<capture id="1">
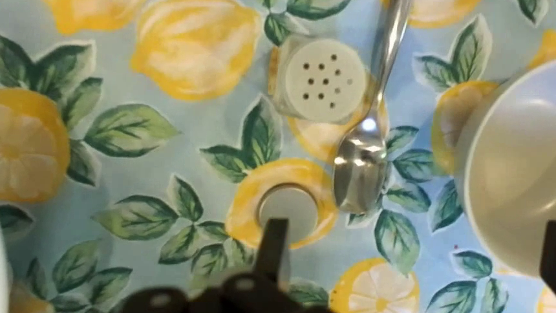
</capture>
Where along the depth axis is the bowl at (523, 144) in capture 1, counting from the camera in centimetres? around 33.1 cm
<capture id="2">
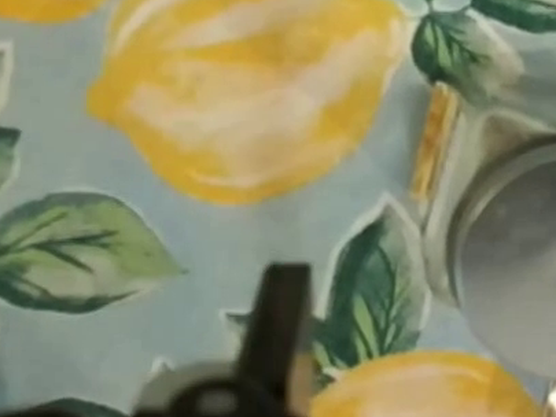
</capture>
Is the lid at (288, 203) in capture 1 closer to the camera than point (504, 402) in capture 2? no
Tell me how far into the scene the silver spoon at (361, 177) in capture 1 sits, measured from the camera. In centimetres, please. around 31.6 cm
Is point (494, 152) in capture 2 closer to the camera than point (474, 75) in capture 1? yes
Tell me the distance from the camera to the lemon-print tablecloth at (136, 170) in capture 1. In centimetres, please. around 33.2 cm
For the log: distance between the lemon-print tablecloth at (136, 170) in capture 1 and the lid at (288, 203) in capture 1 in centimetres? around 10.5 cm
